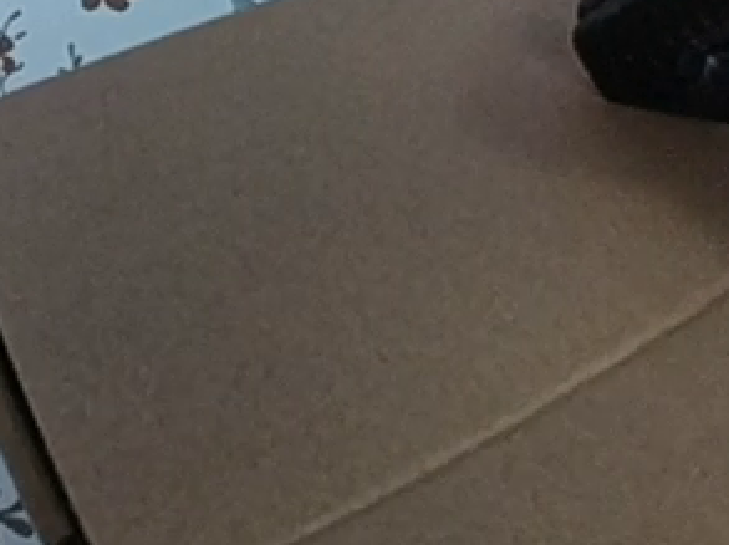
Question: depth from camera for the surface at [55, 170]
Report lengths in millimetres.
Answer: 117

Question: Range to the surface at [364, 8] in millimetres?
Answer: 142

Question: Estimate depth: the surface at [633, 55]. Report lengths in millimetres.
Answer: 119

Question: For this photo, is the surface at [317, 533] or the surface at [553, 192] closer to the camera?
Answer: surface at [317, 533]

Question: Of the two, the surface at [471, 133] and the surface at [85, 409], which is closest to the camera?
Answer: surface at [85, 409]

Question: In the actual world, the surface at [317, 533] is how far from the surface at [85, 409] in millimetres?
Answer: 31

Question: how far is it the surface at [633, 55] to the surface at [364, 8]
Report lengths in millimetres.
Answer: 48

